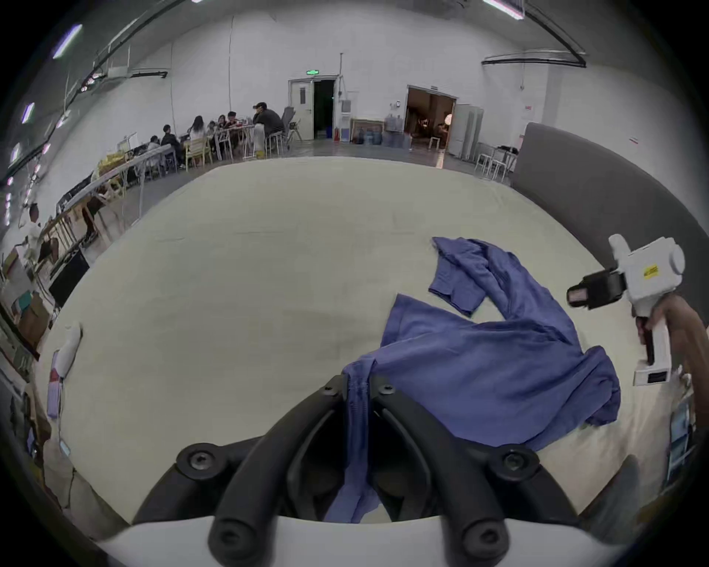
closer to camera (point [350, 359] vs point [279, 308]): point [350, 359]
point [204, 312] or point [241, 264] in front: point [204, 312]
range to point [201, 331] (centimetres): 27.8
depth of point [184, 334] (centimetres): 26.7
measured depth of point [179, 363] (centimetres): 23.2
